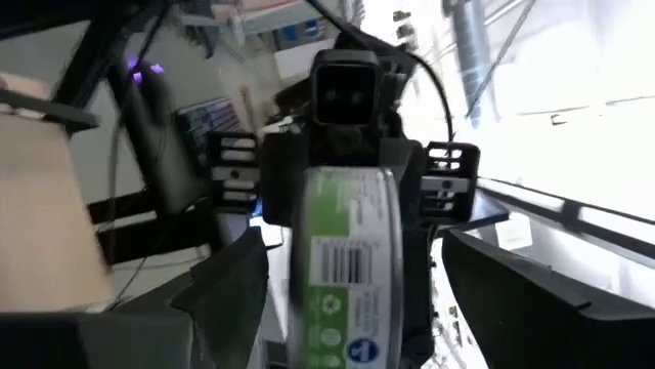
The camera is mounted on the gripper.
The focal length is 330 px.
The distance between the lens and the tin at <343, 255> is 0.09 m.
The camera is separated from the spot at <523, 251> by 3.54 m.
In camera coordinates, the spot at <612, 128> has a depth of 2.29 m.
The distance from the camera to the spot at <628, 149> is 2.21 m.
